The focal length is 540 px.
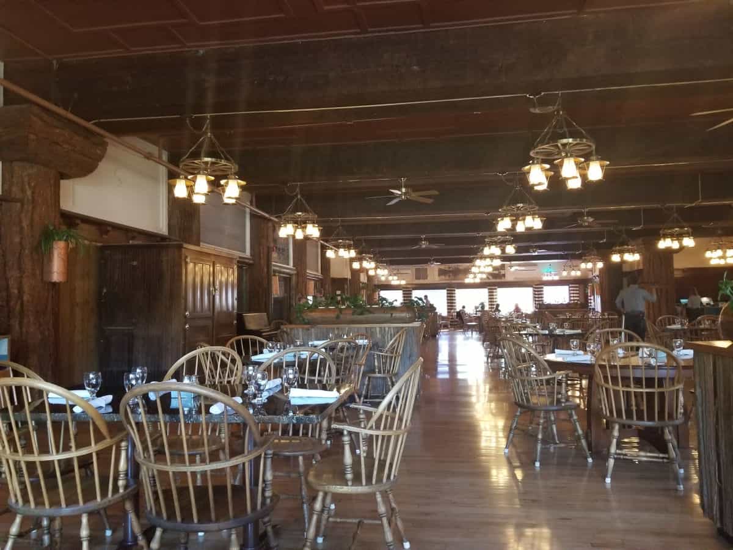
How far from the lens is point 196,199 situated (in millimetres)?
4973

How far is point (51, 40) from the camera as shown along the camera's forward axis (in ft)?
14.7

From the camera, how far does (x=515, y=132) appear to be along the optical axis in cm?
705

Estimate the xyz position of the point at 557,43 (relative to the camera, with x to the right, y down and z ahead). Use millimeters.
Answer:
(1539, -1869, 4332)

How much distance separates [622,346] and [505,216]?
11.3 ft

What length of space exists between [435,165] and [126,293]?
15.3 feet

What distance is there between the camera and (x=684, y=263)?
59.0 ft

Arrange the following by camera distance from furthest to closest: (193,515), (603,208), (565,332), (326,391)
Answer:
(603,208) > (565,332) > (326,391) > (193,515)

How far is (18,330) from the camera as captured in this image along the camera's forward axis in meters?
4.89

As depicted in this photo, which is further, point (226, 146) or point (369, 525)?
point (226, 146)

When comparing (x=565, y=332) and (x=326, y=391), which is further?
(x=565, y=332)

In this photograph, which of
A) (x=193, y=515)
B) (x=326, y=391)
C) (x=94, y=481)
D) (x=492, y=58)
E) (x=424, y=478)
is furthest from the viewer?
(x=492, y=58)

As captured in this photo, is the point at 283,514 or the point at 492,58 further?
the point at 492,58

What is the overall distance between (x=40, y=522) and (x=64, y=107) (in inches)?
155

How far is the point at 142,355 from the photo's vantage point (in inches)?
286

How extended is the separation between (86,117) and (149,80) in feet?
2.80

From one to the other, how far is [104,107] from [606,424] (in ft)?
18.1

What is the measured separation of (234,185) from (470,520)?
11.2 ft

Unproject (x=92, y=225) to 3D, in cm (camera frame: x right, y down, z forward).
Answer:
(-349, -63, 684)

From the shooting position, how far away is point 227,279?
8.98 m

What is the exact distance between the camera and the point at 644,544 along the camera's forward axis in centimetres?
258

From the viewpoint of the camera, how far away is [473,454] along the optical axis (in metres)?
4.15

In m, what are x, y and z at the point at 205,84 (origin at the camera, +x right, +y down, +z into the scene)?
(-1.42, -1.68, 4.75)
